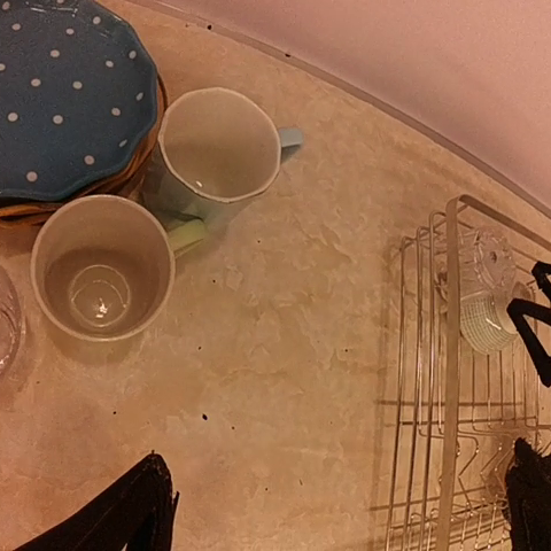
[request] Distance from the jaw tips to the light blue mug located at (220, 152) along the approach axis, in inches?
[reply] 9 inches
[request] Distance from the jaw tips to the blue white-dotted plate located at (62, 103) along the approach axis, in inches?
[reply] 8 inches
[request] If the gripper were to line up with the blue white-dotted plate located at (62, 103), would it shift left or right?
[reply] left
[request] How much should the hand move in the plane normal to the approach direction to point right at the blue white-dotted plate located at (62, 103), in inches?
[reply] 7 inches left, 4 inches up
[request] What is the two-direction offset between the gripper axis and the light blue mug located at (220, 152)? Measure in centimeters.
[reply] 8 centimeters left, 5 centimeters up
